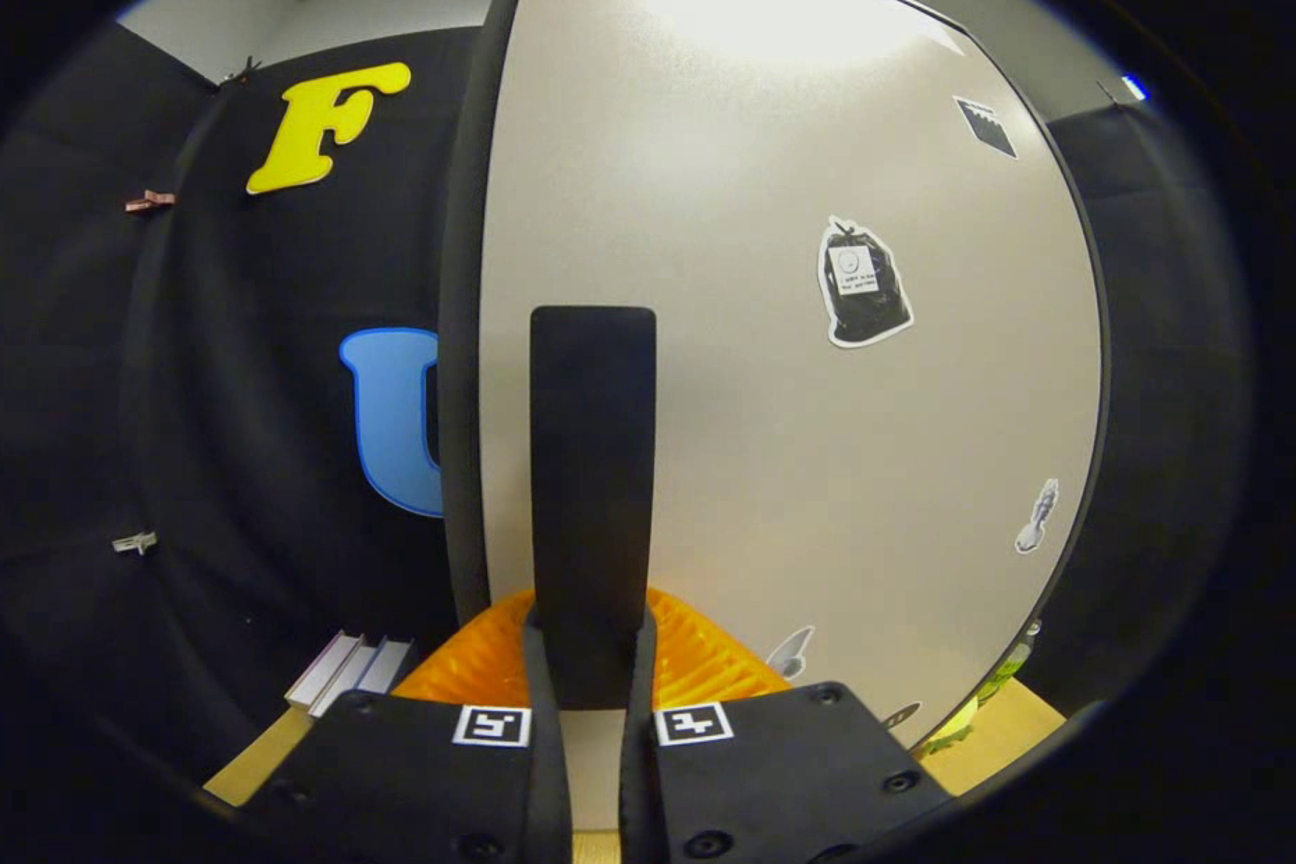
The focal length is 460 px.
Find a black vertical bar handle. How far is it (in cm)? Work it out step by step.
Pixel: (592, 355)
Opposite edges: (532, 507), (652, 507)
Size in the image = 652 − 532 = 120 px
Physical size ≈ 2.8 cm
Depth = focal length × physical size ÷ size in the image = 460 × 2.8 ÷ 120 = 10.7 cm
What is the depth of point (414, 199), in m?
0.564
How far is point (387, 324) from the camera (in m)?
0.579
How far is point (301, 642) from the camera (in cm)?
54.4
